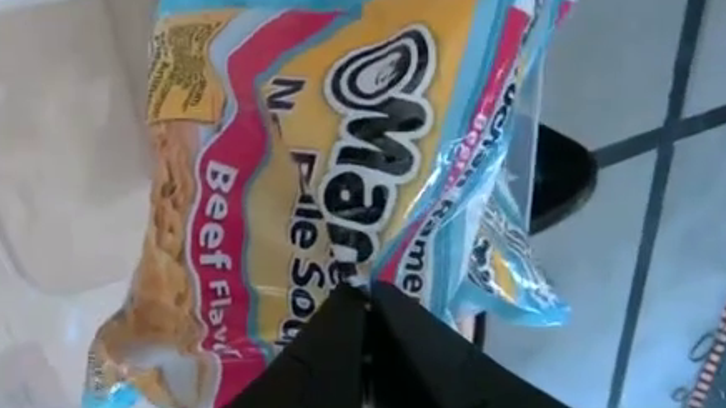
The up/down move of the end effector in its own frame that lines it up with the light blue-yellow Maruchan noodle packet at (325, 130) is 0.034 m up.
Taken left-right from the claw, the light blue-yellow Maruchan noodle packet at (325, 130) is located 0.008 m to the left.
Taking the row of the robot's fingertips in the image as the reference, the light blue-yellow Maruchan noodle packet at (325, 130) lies above it.
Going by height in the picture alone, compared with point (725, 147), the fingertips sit lower.
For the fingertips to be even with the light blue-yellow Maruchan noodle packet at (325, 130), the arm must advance 0.013 m.
